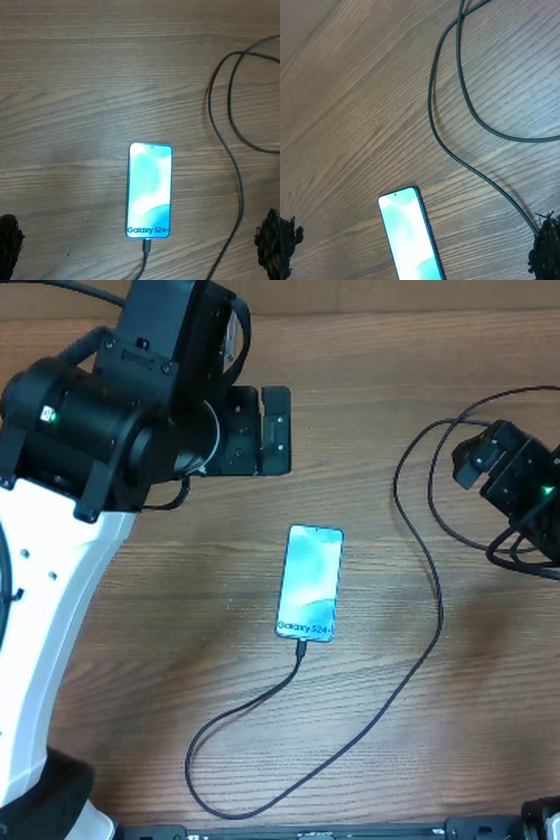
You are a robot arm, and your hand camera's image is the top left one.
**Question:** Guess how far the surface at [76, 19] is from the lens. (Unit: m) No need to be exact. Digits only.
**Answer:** 0.44

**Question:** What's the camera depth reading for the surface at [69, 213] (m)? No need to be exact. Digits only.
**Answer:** 0.41

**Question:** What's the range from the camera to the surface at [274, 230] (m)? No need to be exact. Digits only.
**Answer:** 0.09

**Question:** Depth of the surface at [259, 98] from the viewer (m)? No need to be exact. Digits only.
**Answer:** 0.50

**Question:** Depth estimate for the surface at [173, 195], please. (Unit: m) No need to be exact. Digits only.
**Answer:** 0.45

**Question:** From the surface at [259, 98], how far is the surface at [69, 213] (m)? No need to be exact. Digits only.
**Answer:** 0.41

